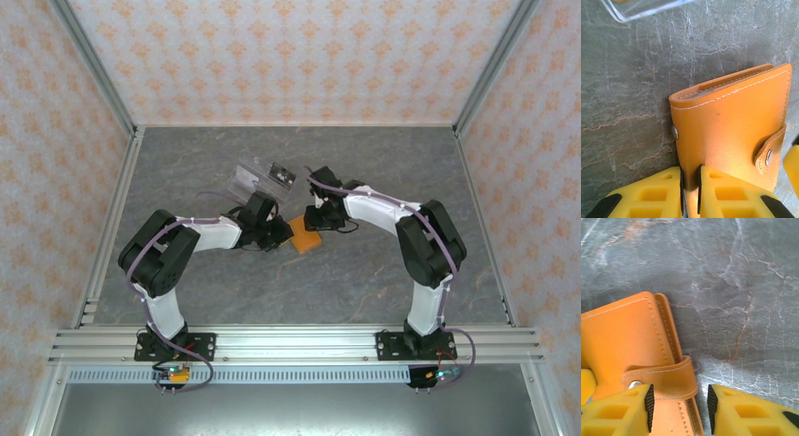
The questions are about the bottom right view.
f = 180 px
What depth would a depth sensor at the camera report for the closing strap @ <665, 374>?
9.8 centimetres
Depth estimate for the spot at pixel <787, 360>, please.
10.7 centimetres
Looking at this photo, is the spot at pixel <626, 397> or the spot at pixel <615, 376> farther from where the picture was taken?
the spot at pixel <615, 376>
